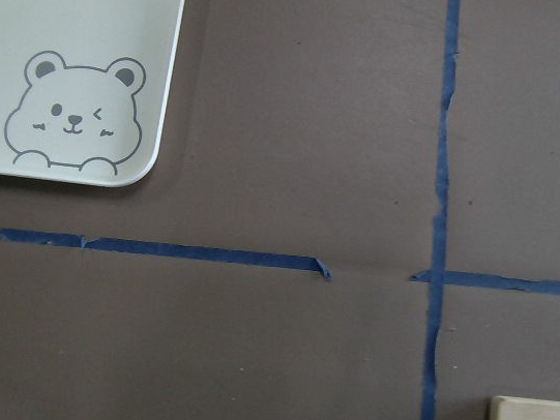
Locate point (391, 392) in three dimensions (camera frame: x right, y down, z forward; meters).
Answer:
(0.084, 0.138, 0.360)

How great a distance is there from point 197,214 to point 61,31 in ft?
0.65

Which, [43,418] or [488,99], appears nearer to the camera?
[43,418]

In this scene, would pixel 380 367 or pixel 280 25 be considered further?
pixel 280 25

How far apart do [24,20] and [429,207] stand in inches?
14.78

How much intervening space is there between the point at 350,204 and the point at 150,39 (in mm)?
217

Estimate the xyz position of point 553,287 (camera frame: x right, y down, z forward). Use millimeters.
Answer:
(211, 60, 369)

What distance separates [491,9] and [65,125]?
0.37m

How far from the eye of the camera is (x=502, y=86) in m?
0.39

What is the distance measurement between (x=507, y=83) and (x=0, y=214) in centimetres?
42.7

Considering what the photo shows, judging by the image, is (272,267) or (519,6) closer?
(272,267)

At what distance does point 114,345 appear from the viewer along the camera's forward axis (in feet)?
1.21

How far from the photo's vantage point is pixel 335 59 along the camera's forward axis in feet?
1.31

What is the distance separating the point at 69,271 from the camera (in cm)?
37.9

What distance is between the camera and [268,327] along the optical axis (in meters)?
0.37

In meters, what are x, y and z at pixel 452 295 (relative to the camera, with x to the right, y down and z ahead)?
(0.134, 0.066, 0.370)

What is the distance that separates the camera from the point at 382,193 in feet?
1.25

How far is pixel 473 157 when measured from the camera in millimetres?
385

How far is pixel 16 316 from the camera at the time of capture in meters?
0.38

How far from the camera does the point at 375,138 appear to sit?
1.278 feet

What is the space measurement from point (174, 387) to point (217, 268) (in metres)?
0.10
